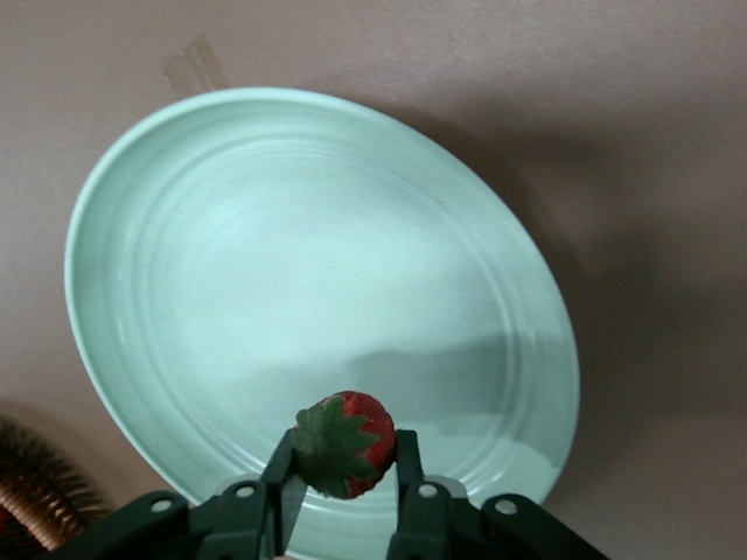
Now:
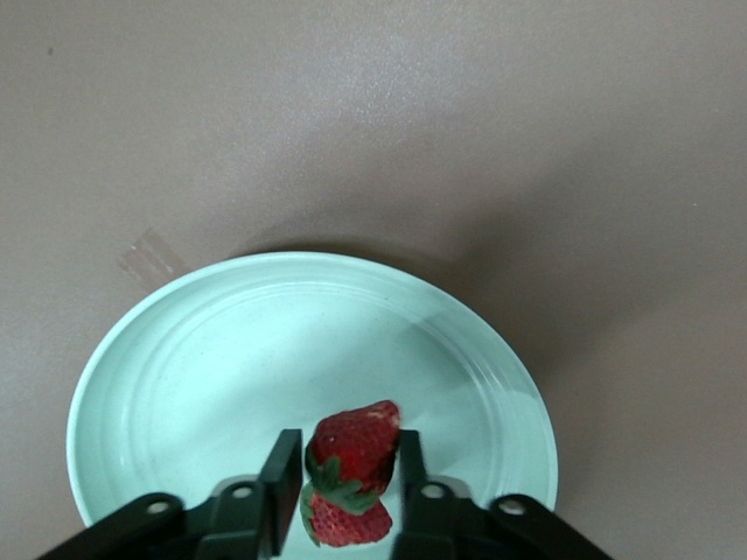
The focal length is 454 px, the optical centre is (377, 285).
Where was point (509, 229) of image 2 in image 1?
[623, 164]
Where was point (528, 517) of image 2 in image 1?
on the gripper
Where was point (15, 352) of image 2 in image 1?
[47, 137]
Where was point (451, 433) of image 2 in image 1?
[460, 378]
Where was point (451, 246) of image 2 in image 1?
[541, 163]
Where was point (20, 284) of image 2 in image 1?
[61, 61]
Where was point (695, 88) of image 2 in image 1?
out of view
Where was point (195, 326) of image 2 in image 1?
[223, 164]
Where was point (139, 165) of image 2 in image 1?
out of view
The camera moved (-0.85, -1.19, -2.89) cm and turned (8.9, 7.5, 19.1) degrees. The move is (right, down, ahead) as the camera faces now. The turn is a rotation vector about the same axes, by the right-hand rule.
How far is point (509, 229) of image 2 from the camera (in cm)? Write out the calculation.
In image 1: (623, 164)
Lens distortion: small
Corrected for the turn = (623, 164) rotated by (-8.9, -7.5, -19.1) degrees = (508, 183)
Disparity in y = 183 − 229 = -46 px
Pixels from centre = 183 − 285 = -102 px
Depth = (focal length × move down − pixels from centre × move ahead) / disparity = (454 × (-1.19) − (-102) × (-2.89)) / (-46) = (-540.26 − 294.78) / (-46) = -835.04 / (-46) = 18.2 cm
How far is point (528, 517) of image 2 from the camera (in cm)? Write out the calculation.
In image 1: it moves with the camera, so can't triangulate
Depth by eye ≈ 10.4 cm
